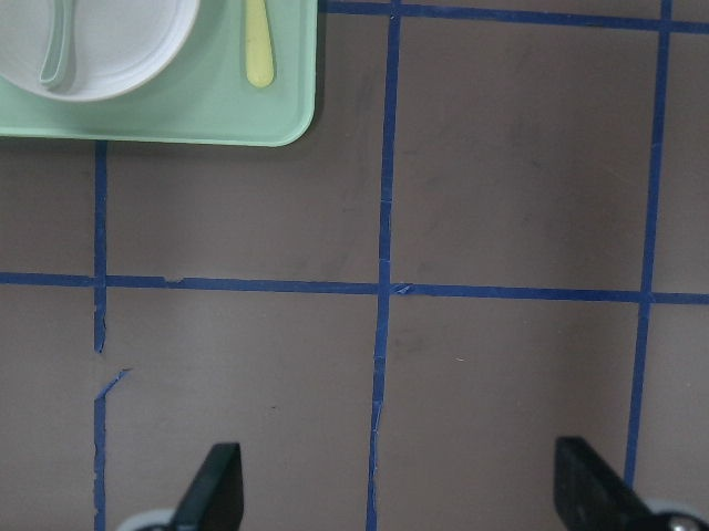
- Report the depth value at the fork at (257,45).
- 42.3 cm
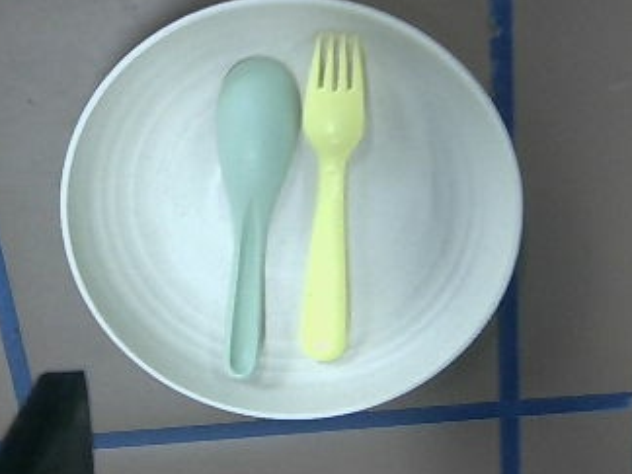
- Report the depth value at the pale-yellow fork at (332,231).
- 40.9 cm
